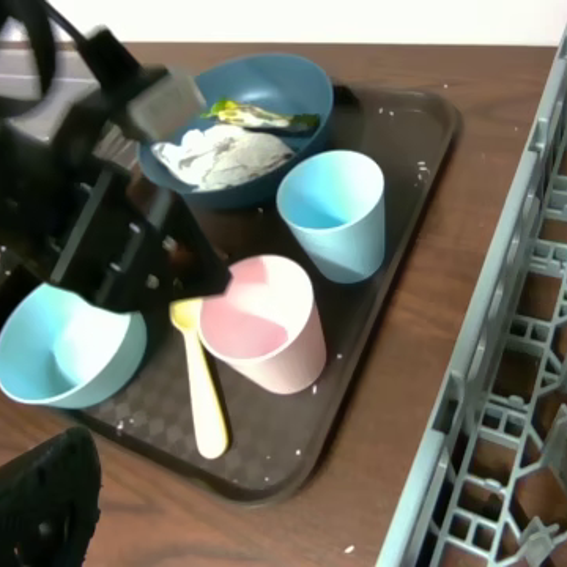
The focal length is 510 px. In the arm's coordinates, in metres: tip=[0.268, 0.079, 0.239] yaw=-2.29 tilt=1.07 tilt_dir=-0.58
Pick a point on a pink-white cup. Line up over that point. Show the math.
Pink-white cup: at (260, 328)
Spot straight below the gripper: below the picture
Offset right in the picture ≈ -0.096 m
Offset up in the picture ≈ 0.160 m
Picture right, in the arm's axes = (cos(yaw), sin(yaw)) = (cos(-2.29), sin(-2.29)) = (-0.659, -0.752)
Picture up, in the arm's axes = (-sin(yaw), cos(yaw)) = (0.752, -0.659)
Move = offset right · picture right + offset up · picture up = -0.096 · (-0.659, -0.752) + 0.160 · (0.752, -0.659) = (0.184, -0.033) m
Target = tip + move = (0.268, 0.079) + (0.184, -0.033) = (0.452, 0.046) m
Length of the move = √(0.184² + (-0.033)²) = 0.187 m
Lined up before the move (within 0.02 m)? 0.187 ≥ 0.02, so no
